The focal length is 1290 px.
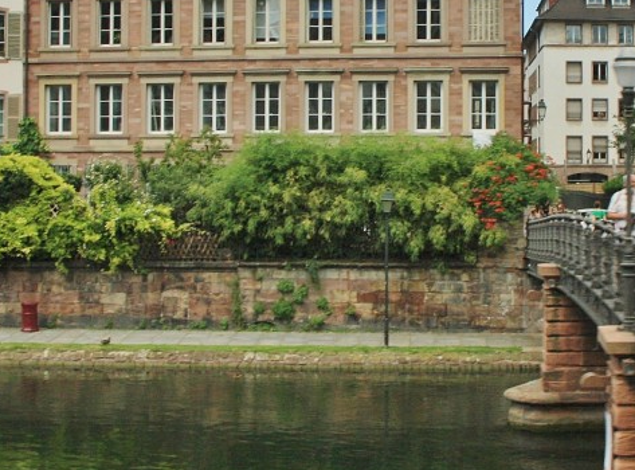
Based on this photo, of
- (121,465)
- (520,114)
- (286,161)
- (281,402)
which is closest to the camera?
(121,465)

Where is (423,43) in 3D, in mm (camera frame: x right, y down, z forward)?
(3795, -6836, 45994)

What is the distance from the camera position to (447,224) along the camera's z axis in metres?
36.3

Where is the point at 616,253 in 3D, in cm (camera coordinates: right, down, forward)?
(403, 23, 1764)

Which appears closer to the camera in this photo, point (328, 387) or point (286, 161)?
point (328, 387)

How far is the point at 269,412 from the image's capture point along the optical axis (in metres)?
27.7

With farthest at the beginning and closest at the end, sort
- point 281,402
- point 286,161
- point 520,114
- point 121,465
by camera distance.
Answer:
point 520,114 → point 286,161 → point 281,402 → point 121,465

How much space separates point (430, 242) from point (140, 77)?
15.5 metres

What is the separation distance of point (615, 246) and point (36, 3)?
3441cm

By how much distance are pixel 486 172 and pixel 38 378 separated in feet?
44.5

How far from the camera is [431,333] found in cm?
3669

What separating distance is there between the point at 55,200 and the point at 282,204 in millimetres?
6972

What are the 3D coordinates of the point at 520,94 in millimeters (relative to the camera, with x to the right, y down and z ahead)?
(7119, -4935, 45452)

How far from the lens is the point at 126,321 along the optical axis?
124 feet

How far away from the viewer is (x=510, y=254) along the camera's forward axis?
37041 millimetres

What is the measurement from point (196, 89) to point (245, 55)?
7.14 feet

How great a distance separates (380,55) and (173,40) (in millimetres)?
7701

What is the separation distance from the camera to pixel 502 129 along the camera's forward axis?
149ft

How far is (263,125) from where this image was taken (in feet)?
154

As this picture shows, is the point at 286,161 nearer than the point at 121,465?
No

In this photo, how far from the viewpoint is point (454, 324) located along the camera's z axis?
37170 mm

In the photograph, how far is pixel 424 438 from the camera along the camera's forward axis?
25179mm
